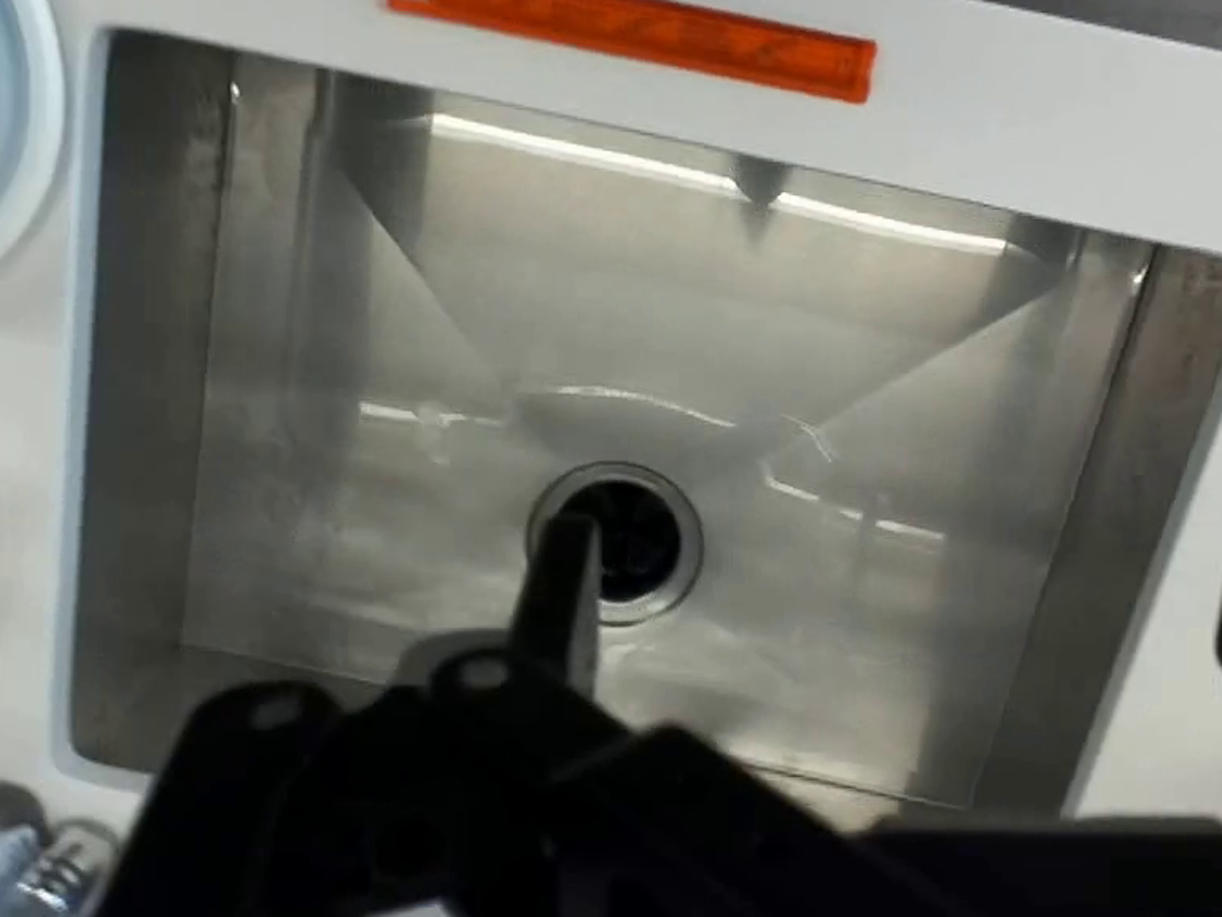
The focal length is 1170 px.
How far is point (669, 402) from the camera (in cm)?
73.7
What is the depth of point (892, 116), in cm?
52.8
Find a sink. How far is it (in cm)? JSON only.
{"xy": [649, 294], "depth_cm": 71.2}
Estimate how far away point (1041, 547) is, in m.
0.747
